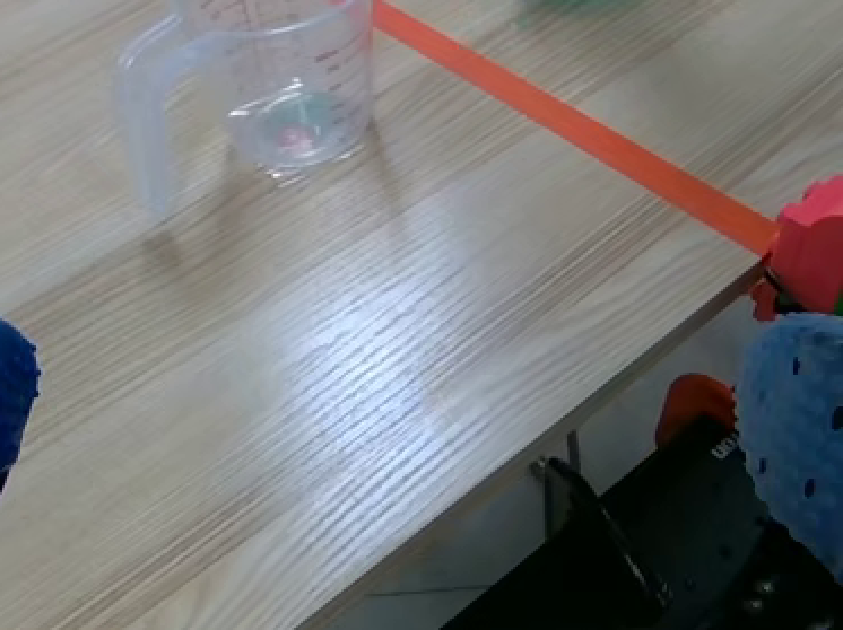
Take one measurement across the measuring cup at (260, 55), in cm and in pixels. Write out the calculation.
Actual span ~ 11.4 cm
Edge pixels: (119, 102), (370, 19)
Apparent span = sqrt((370 - 119)**2 + (102 - 19)**2) = 264 px
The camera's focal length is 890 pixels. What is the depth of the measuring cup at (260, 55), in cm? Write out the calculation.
Depth = focal length * actual span / apparent span = 890 * 11.4 / 264 = 38.4 cm
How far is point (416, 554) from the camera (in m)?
0.31
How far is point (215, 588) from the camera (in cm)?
30.3
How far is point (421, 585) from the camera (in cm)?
104.3
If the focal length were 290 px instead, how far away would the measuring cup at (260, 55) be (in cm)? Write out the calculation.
Depth = focal length * actual span / apparent span = 290 * 11.4 / 264 = 12.5 cm
